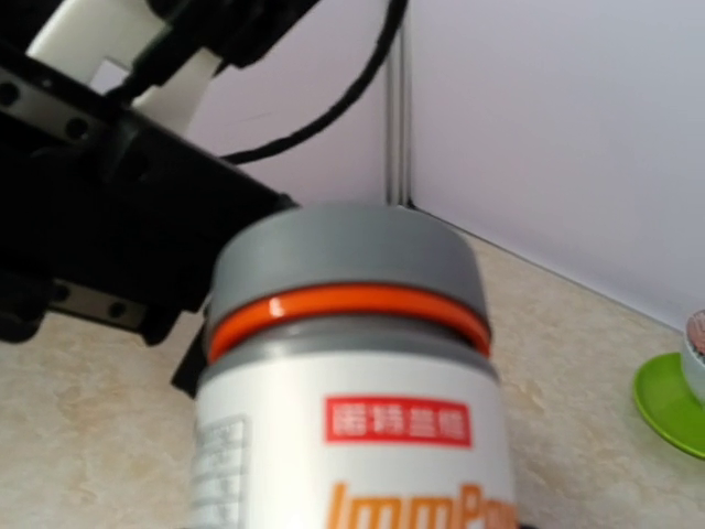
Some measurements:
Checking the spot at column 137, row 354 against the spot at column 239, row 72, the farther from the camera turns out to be the spot at column 239, row 72.
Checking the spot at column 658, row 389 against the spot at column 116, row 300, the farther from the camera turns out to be the spot at column 658, row 389.
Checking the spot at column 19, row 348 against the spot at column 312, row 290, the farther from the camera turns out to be the spot at column 19, row 348.
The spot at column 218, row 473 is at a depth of seven centimetres.
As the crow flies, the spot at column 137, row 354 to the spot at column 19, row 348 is fifteen centimetres.
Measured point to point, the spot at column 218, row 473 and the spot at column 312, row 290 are three centimetres apart.
